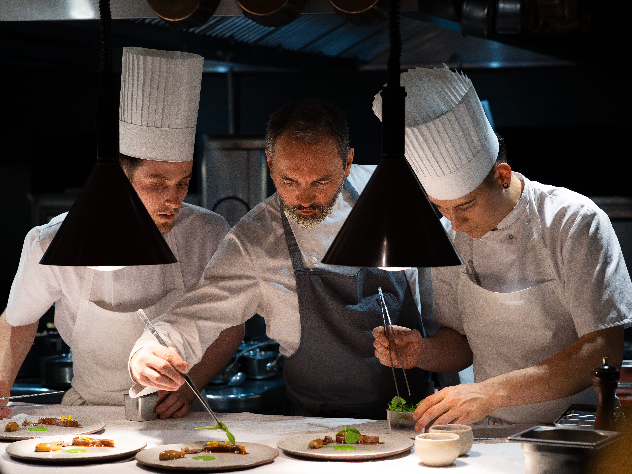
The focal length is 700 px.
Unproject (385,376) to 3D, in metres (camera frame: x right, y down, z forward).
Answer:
(0.22, 0.45, 2.23)

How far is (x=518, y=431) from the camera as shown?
187 centimetres

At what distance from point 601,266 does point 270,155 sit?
1.04 metres

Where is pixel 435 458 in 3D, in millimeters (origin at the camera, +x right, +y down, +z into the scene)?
(262, 486, 1527)

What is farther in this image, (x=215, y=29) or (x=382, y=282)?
(x=215, y=29)

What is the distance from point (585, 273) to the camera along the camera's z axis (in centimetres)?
189

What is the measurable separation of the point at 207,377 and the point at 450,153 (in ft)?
3.63

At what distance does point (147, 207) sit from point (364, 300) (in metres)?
0.80

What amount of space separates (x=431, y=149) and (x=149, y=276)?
111cm

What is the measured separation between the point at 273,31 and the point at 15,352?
2.07m

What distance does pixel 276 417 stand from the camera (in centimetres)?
208

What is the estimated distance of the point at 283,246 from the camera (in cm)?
235

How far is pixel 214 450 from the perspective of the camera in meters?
1.65

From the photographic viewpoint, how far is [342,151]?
2.19 meters

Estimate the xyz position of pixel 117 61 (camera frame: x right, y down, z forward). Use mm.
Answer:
(-1178, -1047, 4165)

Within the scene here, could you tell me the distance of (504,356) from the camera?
2055 millimetres

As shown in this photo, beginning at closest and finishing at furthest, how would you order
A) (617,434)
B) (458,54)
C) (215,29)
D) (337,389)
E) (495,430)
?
(617,434) → (495,430) → (337,389) → (215,29) → (458,54)

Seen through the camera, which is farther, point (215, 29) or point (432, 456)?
point (215, 29)

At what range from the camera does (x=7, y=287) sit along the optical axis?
5.47 meters

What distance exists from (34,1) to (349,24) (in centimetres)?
180

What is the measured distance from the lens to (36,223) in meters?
5.33

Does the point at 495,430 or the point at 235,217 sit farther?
the point at 235,217

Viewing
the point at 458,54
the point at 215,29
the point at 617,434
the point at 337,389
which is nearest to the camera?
the point at 617,434
